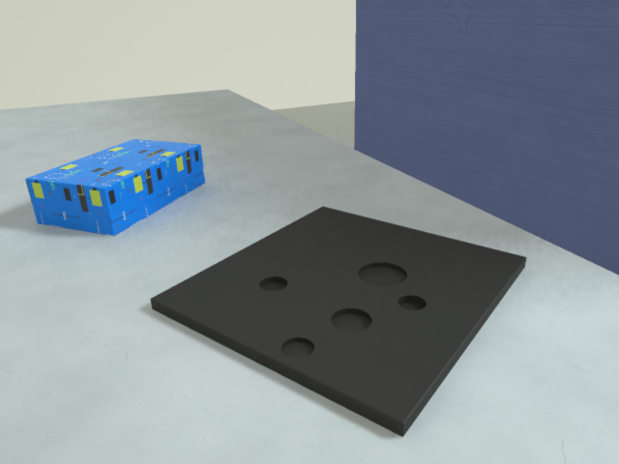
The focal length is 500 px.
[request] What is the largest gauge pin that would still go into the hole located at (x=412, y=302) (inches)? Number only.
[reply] 0.7
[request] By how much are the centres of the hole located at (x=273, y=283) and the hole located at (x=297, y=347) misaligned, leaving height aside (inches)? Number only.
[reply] 2.7
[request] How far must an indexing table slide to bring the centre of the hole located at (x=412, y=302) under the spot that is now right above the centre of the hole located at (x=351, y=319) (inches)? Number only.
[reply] 1.6
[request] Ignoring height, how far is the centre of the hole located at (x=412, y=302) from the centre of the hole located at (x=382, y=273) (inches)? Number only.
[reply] 1.5
